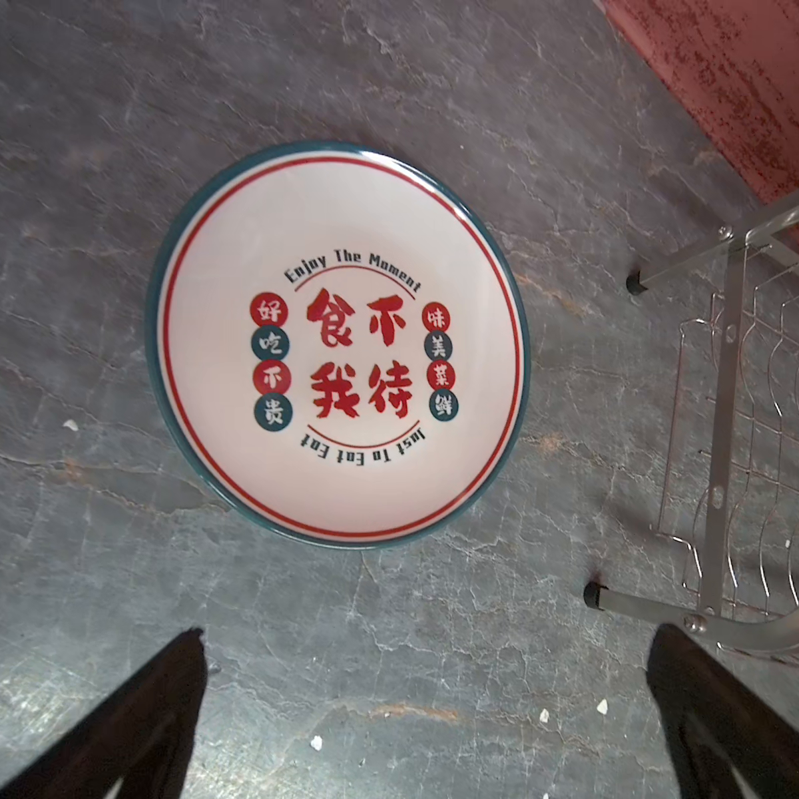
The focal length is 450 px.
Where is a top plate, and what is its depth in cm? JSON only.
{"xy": [337, 351], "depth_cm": 24.6}
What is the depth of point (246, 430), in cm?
21.9
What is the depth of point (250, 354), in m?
0.227
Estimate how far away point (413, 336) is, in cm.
26.5
